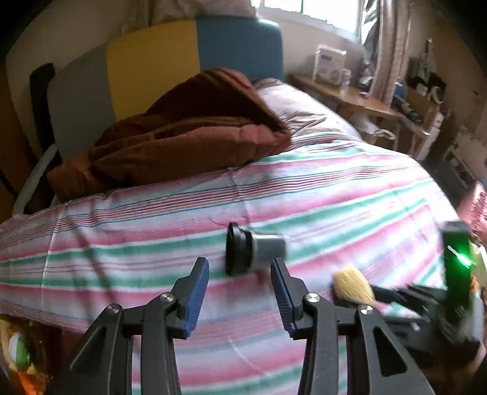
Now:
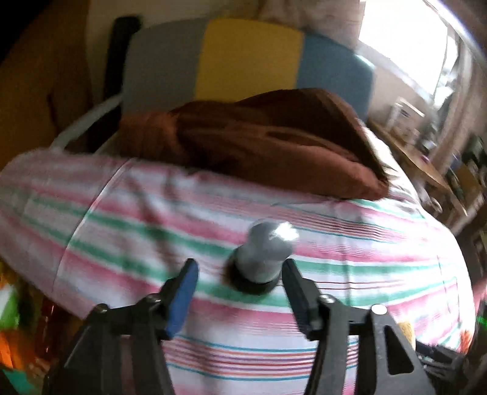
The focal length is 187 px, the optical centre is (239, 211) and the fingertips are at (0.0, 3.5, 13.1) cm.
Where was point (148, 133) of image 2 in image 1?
[69, 177]
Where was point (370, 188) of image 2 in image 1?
[261, 144]
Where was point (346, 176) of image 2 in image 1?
[229, 143]
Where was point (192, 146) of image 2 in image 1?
[102, 174]
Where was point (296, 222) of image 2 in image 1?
[191, 204]
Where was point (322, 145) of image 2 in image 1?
[205, 125]
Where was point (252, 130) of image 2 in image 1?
[144, 138]
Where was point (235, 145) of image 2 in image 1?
[128, 160]
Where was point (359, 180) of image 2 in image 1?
[245, 141]
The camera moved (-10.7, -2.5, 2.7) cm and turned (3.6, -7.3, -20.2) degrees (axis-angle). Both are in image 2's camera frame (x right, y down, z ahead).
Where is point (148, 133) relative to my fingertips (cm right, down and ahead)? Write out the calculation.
Same point in image 1: (69, 177)
Lens distortion: too large to triangulate
Depth by eye ≈ 26.0 cm
Right of the camera ≈ -14.9 cm
Down from the camera ≈ -12.8 cm
From the fingertips = (right, down, depth) − fingertips = (-14.9, -12.8, 26.0) − (0.0, 3.5, 13.1) = (-14.9, -16.3, 12.9) cm
Would closing now pinch that exact spot? no
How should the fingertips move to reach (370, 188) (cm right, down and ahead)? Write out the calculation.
Same point in image 1: (261, 144)
Lens distortion: too large to triangulate
Depth by eye ≈ 24.6 cm
Right of the camera ≈ 21.0 cm
Down from the camera ≈ -3.6 cm
From the fingertips = (right, down, depth) − fingertips = (21.0, -3.6, 24.6) − (0.0, 3.5, 13.1) = (21.0, -7.1, 11.5) cm
Would closing now pinch that exact spot? no
